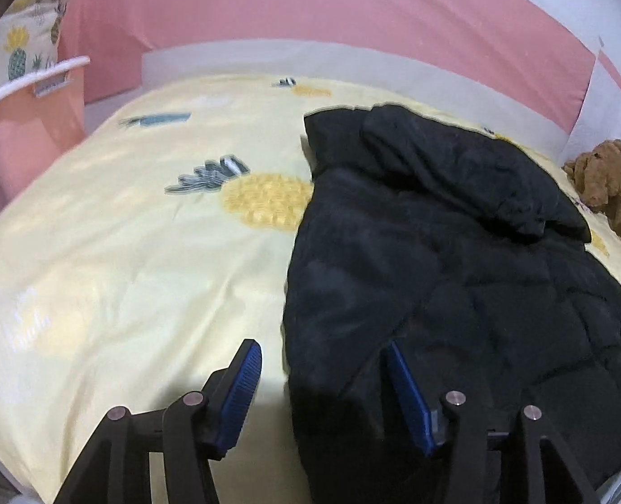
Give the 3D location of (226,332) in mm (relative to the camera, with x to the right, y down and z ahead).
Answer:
(-47, 44, 145)

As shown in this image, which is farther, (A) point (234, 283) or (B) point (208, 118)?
(B) point (208, 118)

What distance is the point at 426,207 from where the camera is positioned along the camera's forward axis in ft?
0.764

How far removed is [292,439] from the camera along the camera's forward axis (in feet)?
0.350

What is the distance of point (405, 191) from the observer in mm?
266

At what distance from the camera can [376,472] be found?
0.263 feet

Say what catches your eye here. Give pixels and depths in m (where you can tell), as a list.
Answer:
- black padded jacket [455, 272]
- bed [127, 249]: 0.173 m

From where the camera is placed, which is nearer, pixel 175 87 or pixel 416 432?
pixel 416 432

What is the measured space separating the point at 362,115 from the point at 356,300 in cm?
28.5

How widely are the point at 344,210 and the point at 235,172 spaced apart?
0.166m

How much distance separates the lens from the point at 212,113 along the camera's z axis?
0.477 metres

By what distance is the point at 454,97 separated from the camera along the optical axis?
2.465ft

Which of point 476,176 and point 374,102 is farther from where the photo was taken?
point 374,102

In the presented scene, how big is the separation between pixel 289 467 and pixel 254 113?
1.824 ft

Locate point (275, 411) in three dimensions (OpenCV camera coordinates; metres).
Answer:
(-0.018, 0.075, 0.116)

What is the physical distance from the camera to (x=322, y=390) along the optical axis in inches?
4.29

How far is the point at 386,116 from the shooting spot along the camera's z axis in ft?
1.063

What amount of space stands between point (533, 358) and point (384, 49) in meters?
0.898
